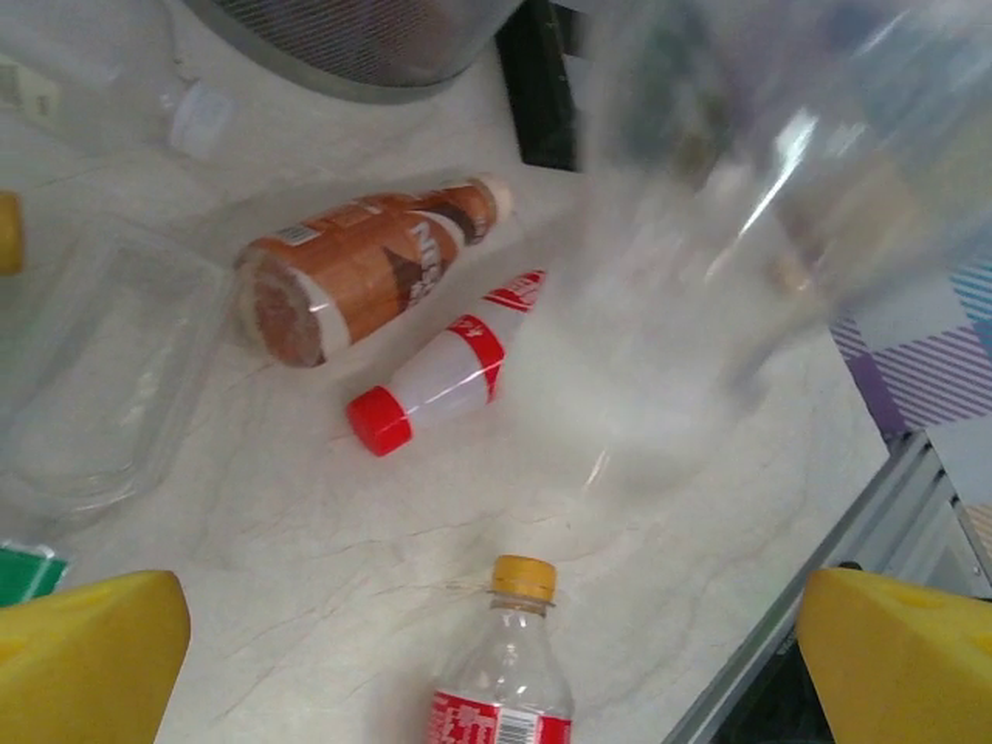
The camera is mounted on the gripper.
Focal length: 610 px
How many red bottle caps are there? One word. One
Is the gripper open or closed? Wide open
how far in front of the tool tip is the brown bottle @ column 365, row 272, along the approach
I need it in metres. 0.175 meters
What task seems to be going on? The gripper seems to be clearing plastic bottles and containers from a surface.
